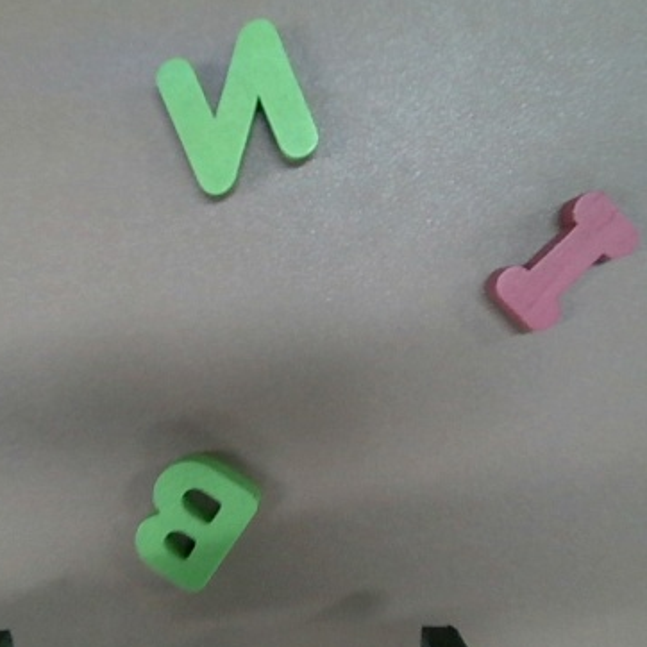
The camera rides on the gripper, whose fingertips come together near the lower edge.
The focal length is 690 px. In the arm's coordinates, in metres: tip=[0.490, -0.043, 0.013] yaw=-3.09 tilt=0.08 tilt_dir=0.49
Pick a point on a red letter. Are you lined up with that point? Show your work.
Red letter: at (562, 260)
Going straight down, the gripper lands at: (227, 604)
Error right in the picture ≈ 0.080 m
Error up in the picture ≈ 0.088 m
Picture right, in the arm's axes = (cos(yaw), sin(yaw)) = (cos(-3.09), sin(-3.09)) = (-0.999, -0.052)
Picture up, in the arm's axes = (-sin(yaw), cos(yaw)) = (0.052, -0.999)
Move = error right × picture right + error up × picture up = 0.080 × (-0.999, -0.052) + 0.088 × (0.052, -0.999) = (-0.075, -0.092) m
Goal = tip + move = (0.490, -0.043) + (-0.075, -0.092) = (0.415, -0.135) m
Length of the move = √((-0.075)² + (-0.092)²) = 0.119 m
Lined up (within 0.02 m)? 0.119 ≥ 0.02, so no
